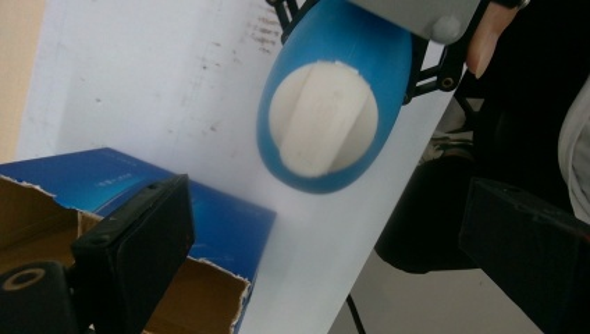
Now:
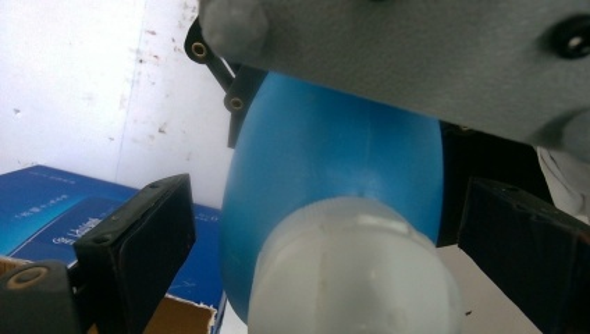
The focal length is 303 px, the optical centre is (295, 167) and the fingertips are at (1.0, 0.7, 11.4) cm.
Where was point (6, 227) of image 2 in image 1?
[89, 191]
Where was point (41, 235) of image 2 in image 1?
[114, 202]
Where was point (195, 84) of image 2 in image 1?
[247, 90]
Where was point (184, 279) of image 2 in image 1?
[223, 254]
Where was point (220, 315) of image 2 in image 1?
[252, 286]
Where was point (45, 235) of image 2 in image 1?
[117, 202]
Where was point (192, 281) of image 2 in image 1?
[230, 257]
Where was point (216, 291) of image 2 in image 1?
[250, 268]
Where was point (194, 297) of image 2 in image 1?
[232, 268]
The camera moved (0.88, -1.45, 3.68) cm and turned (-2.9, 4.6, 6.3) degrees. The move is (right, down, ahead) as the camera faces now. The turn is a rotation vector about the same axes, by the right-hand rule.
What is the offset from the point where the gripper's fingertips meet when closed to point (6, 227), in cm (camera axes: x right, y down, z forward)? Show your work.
In image 1: (89, 191)
Lens distortion: small
Corrected for the turn = (89, 191) rotated by (2.9, -4.6, -6.3) degrees = (56, 202)
Disparity in x = 56 - 6 = 50 px
Pixels from centre = 56 - 295 = -239 px
Depth = (focal length × move right - pixels from centre × move ahead) / disparity = (303 × 0.88 - (-239) × 3.68) / 50 = (266.64 - (-879.52)) / 50 = 1146.16 / 50 = 22.9 cm
Right of the camera ≈ -22.0 cm
Down from the camera ≈ 4.6 cm
Offset = (right, down, depth) - fingertips = (-22.0, 4.6, 22.9) - (1.0, 0.7, 11.4) = (-23.0, 3.9, 11.5) cm
If I closed now, would that point be between the fingertips? no
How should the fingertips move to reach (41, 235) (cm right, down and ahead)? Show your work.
In image 1: (114, 202)
Lens distortion: small
Corrected for the turn = (114, 202) rotated by (2.9, -4.6, -6.3) degrees = (85, 210)
Disparity in x = 85 - 41 = 44 px
Pixels from centre = 85 - 295 = -210 px
Depth = (focal length × move right - pixels from centre × move ahead) / disparity = (303 × 0.88 - (-210) × 3.68) / 44 = (266.64 - (-772.8)) / 44 = 1039.44 / 44 = 23.6 cm
Right of the camera ≈ -20.0 cm
Down from the camera ≈ 5.4 cm
Offset = (right, down, depth) - fingertips = (-20.0, 5.4, 23.6) - (1.0, 0.7, 11.4) = (-21.0, 4.7, 12.2) cm
If I closed now, would that point be between the fingertips? no
